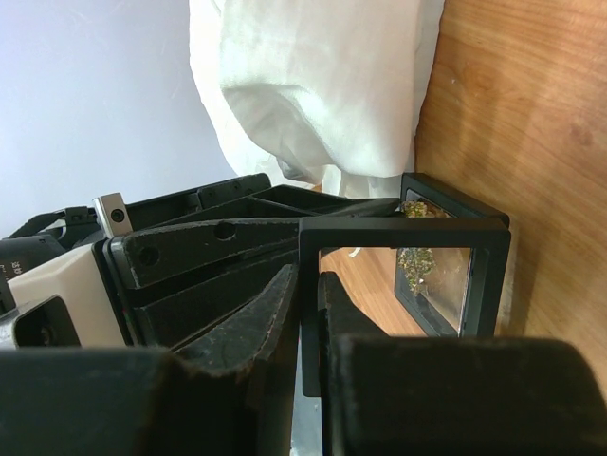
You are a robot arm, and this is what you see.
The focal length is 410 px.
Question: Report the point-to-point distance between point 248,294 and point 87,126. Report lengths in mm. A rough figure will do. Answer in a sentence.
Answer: Between point 248,294 and point 87,126, the distance is 723 mm.

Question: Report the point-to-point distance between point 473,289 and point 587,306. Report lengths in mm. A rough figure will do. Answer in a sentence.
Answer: Measured point to point, point 473,289 and point 587,306 are 36 mm apart.

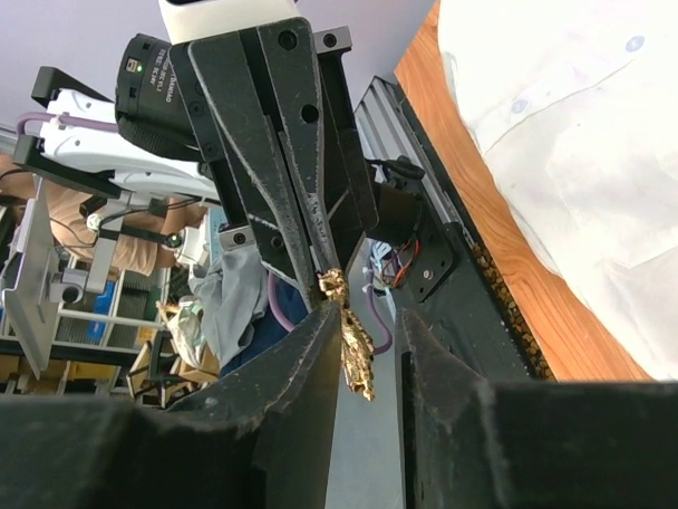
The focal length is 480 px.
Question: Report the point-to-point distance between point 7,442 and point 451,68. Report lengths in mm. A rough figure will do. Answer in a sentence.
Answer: Between point 7,442 and point 451,68, the distance is 463 mm.

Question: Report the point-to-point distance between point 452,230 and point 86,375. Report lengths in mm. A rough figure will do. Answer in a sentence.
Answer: Measured point to point, point 452,230 and point 86,375 are 4565 mm apart.

